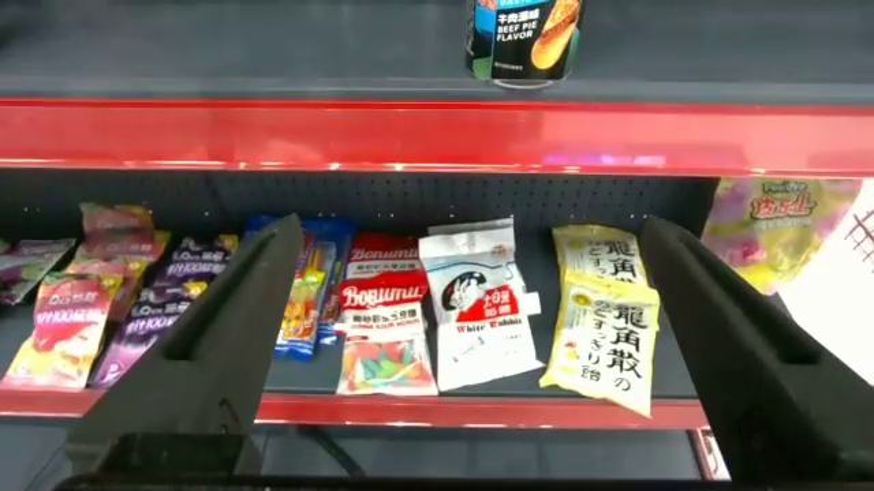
<question>How much is the width of the white packet at pixel x=486, y=353?</question>
<answer>around 12.6 centimeters</answer>
<question>The white packet at pixel x=486, y=353 — how long is it?</question>
<answer>around 21.0 centimeters</answer>
<question>Which lies at the greater depth: the white packet at pixel x=486, y=353 or the dark can?</question>
<answer>the white packet</answer>
